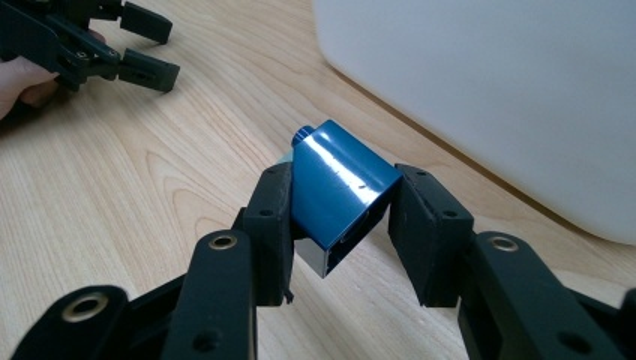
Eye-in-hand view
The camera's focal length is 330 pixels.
From the viewpoint of this photo, pixel (519, 285) is 0.056 m away.
The distance from the camera to the white bin wall located at (494, 96) comes out to 0.145 m.
Relative to the camera, the blue block located at (338, 192) sits at a depth of 0.093 m.
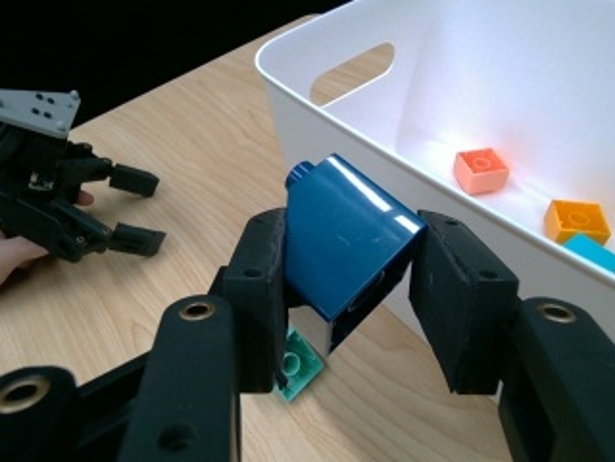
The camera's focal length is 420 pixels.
From the viewpoint of this photo, pixel (427, 181) is 0.156 m away.
The distance from the camera to the blue brick located at (343, 235) comes out to 0.096 m.
Relative to the camera, pixel (577, 370) sits at a depth of 0.055 m.
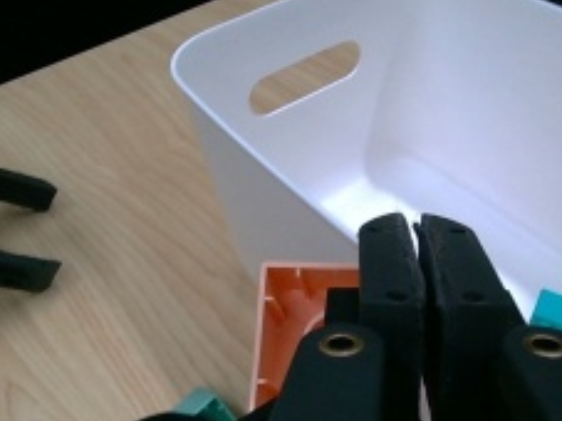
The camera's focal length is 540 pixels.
From the viewpoint of this photo, pixel (295, 6) is 0.301 m away.
The distance from the camera to pixel (110, 370) comes out to 0.323 m.
Relative to the camera, pixel (303, 63) sits at a depth of 0.533 m.
